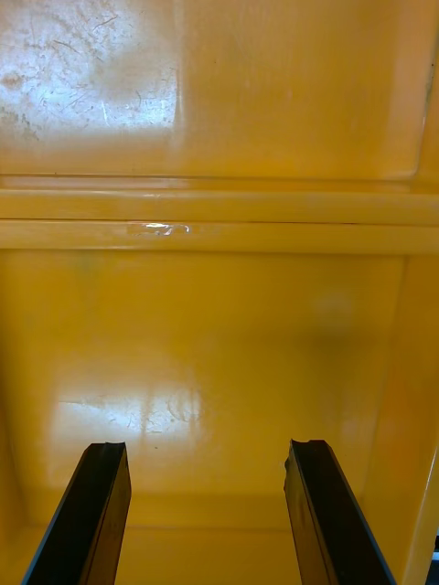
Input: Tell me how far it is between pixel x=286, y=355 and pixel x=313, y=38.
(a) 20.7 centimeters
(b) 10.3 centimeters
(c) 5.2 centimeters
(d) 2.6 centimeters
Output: a
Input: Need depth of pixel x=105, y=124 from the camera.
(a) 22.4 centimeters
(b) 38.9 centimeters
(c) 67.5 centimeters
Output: a
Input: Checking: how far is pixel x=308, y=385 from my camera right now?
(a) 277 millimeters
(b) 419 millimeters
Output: a
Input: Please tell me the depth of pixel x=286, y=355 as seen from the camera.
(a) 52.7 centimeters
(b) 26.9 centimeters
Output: b
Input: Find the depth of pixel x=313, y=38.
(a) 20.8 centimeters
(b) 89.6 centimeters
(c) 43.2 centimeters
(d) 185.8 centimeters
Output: a
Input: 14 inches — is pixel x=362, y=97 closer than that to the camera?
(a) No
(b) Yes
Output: b
